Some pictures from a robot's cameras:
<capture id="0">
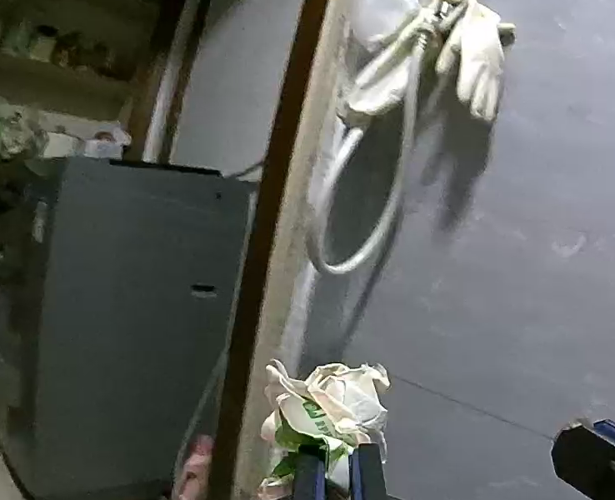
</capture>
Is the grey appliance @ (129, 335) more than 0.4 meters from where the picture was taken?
yep

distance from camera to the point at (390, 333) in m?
0.870 meters

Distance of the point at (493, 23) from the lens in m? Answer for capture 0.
0.746 meters

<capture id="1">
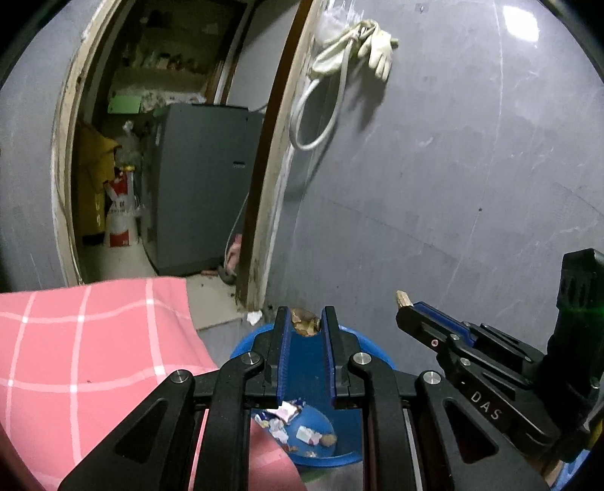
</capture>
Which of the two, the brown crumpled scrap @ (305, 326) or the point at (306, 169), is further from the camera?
the point at (306, 169)

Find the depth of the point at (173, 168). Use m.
0.808 meters

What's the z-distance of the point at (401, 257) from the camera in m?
0.613 meters

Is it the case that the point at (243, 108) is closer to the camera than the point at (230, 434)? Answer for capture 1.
nope

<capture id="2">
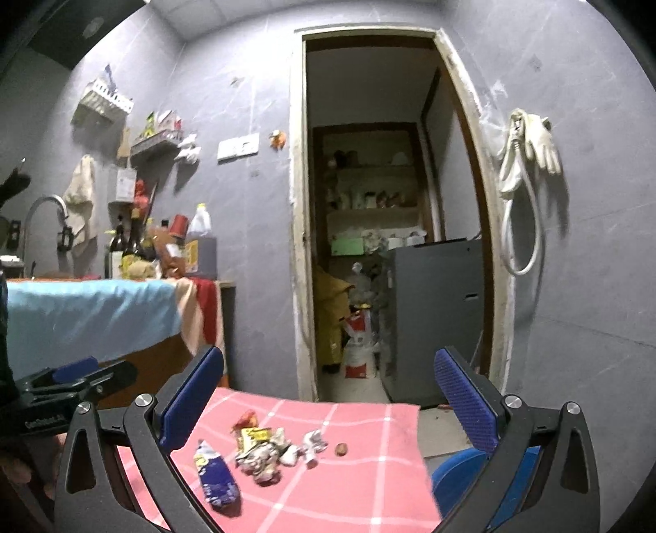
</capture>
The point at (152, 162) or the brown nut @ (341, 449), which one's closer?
the brown nut @ (341, 449)

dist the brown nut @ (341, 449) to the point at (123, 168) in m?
1.167 meters

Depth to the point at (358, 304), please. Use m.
1.800 meters

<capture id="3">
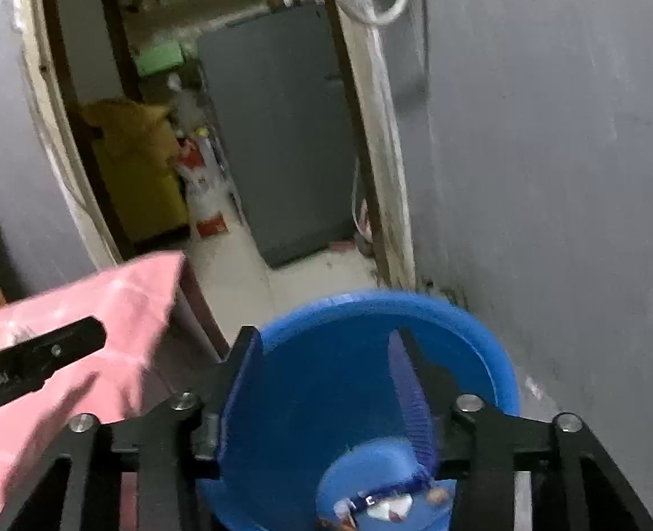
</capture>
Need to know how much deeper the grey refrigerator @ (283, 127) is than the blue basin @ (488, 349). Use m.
0.762 meters

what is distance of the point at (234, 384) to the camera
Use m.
0.088 meters

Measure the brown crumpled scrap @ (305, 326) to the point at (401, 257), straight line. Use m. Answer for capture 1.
0.563 meters

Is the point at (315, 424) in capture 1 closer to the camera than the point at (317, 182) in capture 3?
yep

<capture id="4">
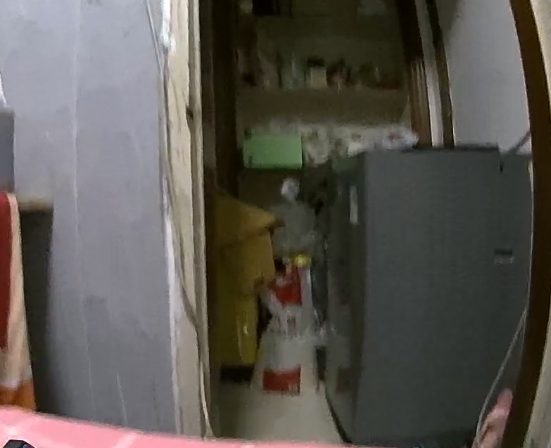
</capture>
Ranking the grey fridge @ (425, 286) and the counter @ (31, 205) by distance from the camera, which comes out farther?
the grey fridge

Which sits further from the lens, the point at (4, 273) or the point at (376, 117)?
the point at (376, 117)

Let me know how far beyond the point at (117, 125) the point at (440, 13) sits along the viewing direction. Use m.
0.968 meters

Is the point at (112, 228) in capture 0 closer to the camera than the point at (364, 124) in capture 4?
yep

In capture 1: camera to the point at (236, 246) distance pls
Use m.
1.160 meters

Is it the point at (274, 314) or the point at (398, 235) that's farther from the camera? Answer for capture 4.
the point at (274, 314)

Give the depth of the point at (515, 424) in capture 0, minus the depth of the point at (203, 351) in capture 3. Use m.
0.205 meters

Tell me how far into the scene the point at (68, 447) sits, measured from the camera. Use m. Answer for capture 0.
1.000 meters

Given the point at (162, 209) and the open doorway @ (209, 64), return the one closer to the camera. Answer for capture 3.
the open doorway @ (209, 64)

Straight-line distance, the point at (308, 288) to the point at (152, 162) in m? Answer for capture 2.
0.938 meters

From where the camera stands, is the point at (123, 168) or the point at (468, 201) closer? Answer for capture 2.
the point at (123, 168)

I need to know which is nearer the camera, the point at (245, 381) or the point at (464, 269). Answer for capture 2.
the point at (245, 381)

